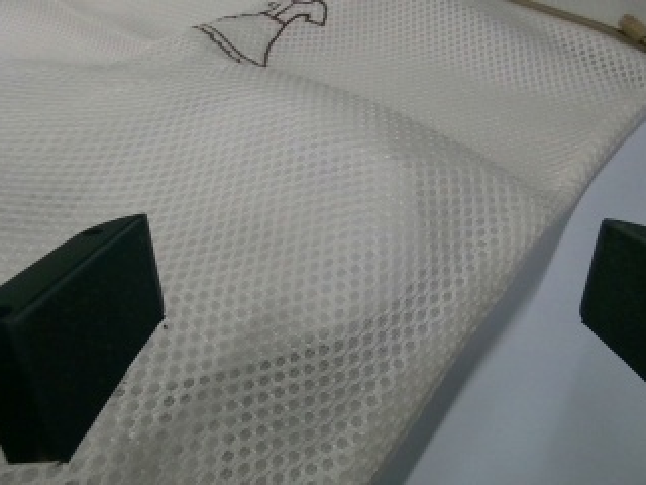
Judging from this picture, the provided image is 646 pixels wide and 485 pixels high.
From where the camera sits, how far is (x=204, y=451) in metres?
0.122

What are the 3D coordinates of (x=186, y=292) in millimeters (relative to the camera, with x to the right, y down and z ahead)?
(-45, 16, 147)

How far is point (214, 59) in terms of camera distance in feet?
0.760

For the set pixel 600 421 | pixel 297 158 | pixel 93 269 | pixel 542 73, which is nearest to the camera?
pixel 93 269

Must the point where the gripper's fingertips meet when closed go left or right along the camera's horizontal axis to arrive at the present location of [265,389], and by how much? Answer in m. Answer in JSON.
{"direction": "left", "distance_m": 0.032}

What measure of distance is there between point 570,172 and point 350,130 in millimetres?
99

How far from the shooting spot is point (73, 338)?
7.1 centimetres

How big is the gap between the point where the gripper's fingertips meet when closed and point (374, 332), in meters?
0.036

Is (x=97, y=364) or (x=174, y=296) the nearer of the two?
(x=97, y=364)

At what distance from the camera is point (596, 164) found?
19.2 centimetres

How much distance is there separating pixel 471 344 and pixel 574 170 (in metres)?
0.096

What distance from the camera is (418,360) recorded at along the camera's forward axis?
13.4cm

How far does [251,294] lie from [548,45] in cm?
21.3

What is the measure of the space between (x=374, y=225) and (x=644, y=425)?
10.8 centimetres

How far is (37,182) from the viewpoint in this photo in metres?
0.170

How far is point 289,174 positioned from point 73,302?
0.354 feet

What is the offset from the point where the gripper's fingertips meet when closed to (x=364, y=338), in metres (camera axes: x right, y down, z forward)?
(-0.002, 0.028, 0.024)

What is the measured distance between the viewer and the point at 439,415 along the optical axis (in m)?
0.140

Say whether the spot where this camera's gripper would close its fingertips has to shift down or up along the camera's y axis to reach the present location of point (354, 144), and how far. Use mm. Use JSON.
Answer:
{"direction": "up", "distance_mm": 41}

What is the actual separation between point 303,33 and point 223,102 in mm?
90

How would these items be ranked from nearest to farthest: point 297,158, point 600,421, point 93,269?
point 93,269, point 600,421, point 297,158

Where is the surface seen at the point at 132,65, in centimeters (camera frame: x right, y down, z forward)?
(-10.1, -9.4, 23.6)

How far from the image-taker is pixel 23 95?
0.662 ft

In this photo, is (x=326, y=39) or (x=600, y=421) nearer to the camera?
(x=600, y=421)

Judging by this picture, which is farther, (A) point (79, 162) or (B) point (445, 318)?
(A) point (79, 162)

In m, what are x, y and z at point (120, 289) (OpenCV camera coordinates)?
(-0.037, 0.009, 0.082)

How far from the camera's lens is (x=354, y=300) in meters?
0.140
